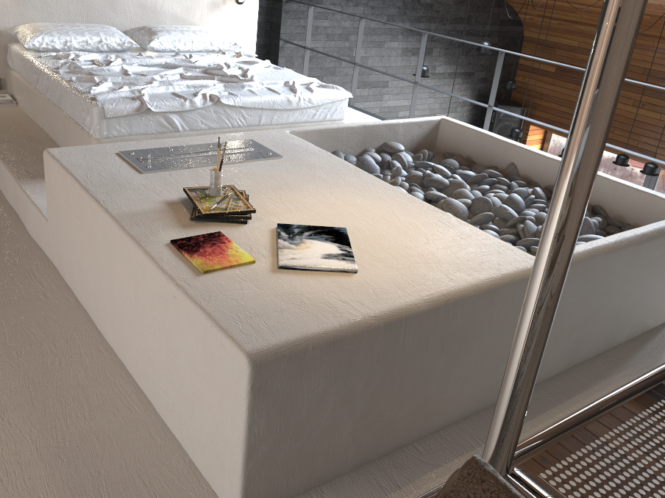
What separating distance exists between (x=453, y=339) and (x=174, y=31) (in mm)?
4060

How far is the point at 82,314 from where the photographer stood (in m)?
2.80

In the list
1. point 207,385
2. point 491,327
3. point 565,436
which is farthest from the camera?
point 491,327

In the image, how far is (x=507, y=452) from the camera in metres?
0.50

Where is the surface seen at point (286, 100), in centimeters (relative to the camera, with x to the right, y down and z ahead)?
(-30, -97, 425)

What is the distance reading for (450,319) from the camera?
2129 mm

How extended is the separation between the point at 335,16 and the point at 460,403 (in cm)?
675

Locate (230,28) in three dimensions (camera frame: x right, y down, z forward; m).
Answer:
(-0.93, -2.02, 5.93)

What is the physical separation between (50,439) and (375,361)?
1095 mm

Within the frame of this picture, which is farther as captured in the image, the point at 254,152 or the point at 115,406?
the point at 254,152

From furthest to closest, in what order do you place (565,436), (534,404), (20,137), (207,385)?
(20,137) > (534,404) > (207,385) > (565,436)

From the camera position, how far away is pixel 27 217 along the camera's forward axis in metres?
3.41

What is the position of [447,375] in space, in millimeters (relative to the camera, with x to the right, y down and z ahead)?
(396, 437, 2250)

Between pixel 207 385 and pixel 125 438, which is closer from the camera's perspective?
pixel 207 385

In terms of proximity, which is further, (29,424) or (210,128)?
(210,128)

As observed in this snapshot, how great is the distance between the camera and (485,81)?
1034 centimetres

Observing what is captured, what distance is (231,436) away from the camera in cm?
181

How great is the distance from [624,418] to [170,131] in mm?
3586

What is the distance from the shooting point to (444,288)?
213 centimetres

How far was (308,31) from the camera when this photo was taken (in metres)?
7.50

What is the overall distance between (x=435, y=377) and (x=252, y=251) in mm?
749

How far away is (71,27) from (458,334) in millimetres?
3995

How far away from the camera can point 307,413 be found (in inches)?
73.8
